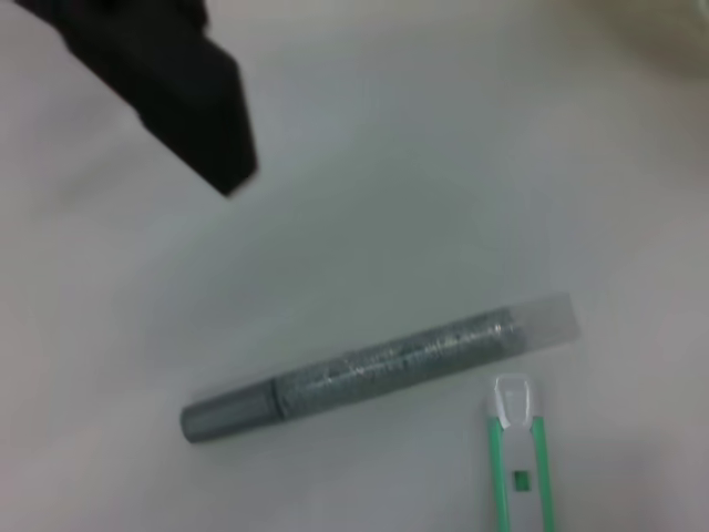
### How far is point (433, 223) from me, looking through this camera? In meters, please.
roughly 0.238 m

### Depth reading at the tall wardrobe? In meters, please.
not found

### Between point (187, 430) and the mint-green art knife @ (515, 464), what's the distance? In meters, please.
roughly 0.104 m

### Work out how far point (535, 282) is from the camera's viewpoint. In meters, please.
roughly 0.223 m

### Find out if the grey glue @ (377, 360) is farther than 0.09 m from the camera
Return a boolean.
true

